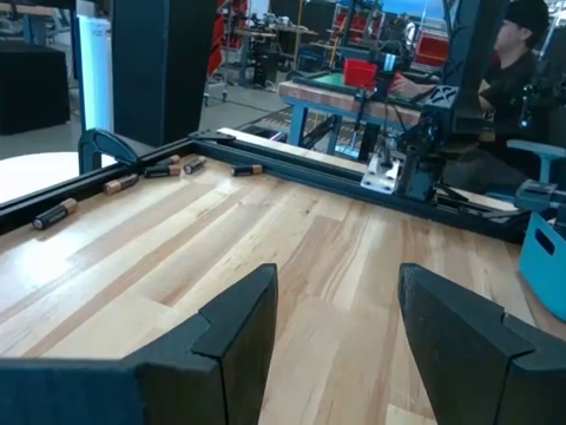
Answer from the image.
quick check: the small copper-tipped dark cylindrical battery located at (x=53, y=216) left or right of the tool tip Left, as far as I can tell.
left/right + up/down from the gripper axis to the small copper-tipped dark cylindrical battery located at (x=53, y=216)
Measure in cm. Shift 26.2 centimetres to the left and 7.2 centimetres down.
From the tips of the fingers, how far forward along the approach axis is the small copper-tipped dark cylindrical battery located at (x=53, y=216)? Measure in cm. 25.2 centimetres.
